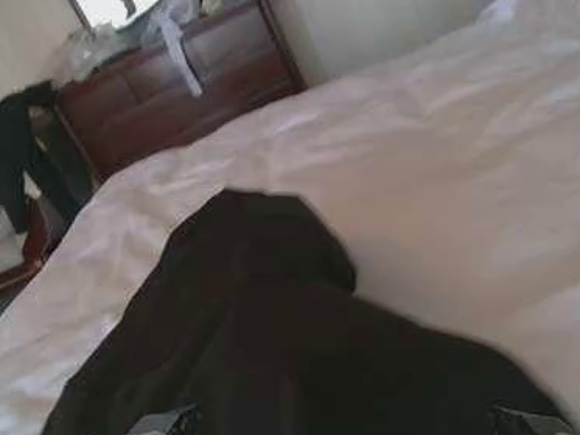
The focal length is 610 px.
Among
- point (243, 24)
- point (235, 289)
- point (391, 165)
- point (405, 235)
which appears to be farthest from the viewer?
point (243, 24)

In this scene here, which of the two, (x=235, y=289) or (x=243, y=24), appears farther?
(x=243, y=24)

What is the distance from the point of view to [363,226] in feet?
2.206

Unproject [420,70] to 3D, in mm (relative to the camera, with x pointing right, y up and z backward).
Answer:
(272, 303, -1289)

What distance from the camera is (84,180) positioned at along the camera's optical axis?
317.0cm

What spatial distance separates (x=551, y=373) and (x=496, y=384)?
12.6 cm

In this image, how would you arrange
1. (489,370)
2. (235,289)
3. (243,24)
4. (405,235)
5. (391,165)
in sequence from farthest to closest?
(243,24) → (391,165) → (405,235) → (235,289) → (489,370)

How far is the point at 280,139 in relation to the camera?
1248mm

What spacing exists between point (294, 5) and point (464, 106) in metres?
2.650

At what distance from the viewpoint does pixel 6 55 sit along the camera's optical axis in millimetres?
3423

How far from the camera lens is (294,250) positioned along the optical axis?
42.1 cm

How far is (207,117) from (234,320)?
282.9 centimetres

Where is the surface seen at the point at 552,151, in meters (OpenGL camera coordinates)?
(0.273, 0.068, -0.628)

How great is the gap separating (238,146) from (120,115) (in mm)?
1892

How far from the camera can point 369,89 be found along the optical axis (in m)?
1.323

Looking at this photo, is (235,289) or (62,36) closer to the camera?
(235,289)

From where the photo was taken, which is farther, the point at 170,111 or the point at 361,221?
the point at 170,111

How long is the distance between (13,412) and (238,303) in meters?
0.439

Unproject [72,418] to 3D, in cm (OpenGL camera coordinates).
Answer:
(-13.9, -12.9, -38.2)

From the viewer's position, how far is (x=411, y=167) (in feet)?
2.554

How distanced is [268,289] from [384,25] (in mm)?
3302

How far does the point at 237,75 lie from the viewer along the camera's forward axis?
300.5cm

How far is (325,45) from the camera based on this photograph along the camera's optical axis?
11.285 feet
